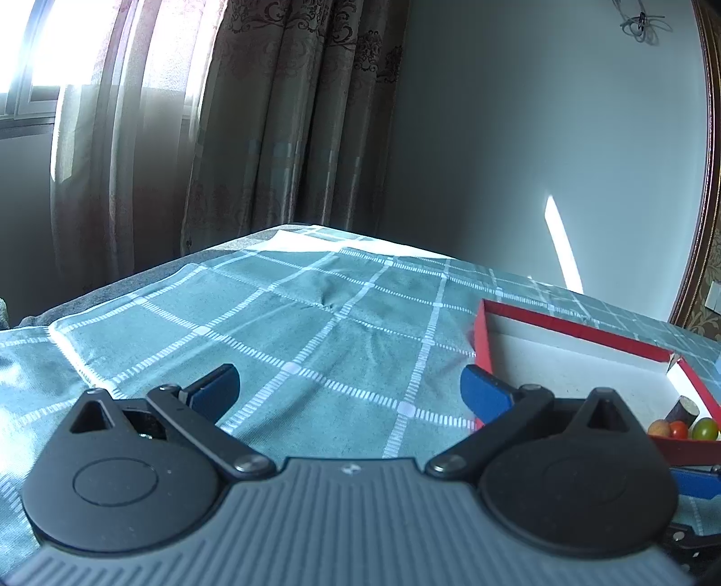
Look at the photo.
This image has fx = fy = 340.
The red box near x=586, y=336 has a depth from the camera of 12.9 in.
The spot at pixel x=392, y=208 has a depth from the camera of 52.9 in.
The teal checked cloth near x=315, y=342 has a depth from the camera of 11.4 in.
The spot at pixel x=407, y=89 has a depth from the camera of 46.6 in.
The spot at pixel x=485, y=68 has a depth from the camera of 39.5 in.
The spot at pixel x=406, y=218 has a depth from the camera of 52.1 in.
